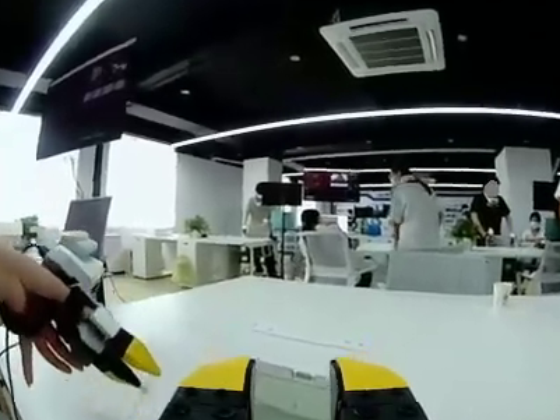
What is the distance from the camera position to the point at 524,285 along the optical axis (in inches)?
80.28

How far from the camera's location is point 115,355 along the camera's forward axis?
0.797 ft

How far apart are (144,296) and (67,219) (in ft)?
9.275

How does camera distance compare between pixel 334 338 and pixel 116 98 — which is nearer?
pixel 334 338

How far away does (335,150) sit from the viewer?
5.425m

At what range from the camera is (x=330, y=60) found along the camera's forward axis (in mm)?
2853

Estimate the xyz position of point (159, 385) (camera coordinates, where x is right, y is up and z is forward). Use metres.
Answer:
(-0.200, -0.287, 0.393)

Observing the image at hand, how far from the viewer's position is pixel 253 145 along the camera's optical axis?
5.816 meters

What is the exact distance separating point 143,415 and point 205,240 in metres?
3.969

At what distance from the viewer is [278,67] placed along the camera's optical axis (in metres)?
3.061

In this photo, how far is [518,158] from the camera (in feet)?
13.164

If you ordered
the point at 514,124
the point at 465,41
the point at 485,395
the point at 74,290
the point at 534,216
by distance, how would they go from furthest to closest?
the point at 514,124 → the point at 534,216 → the point at 465,41 → the point at 485,395 → the point at 74,290

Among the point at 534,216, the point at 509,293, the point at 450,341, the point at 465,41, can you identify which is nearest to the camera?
the point at 450,341

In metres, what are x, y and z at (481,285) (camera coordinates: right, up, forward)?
(0.824, -0.296, 0.974)

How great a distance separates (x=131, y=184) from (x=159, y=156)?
2.794 feet

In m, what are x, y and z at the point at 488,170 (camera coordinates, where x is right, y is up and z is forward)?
(4.273, 0.881, 4.948)

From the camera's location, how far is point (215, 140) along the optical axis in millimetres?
5409

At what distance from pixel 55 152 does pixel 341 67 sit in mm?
2935

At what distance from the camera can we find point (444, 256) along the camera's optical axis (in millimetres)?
1101

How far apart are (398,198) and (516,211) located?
11.462ft

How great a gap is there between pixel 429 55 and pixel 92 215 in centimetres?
277.9

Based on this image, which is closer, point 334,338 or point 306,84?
point 334,338

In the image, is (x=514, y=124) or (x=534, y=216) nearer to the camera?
(x=534, y=216)
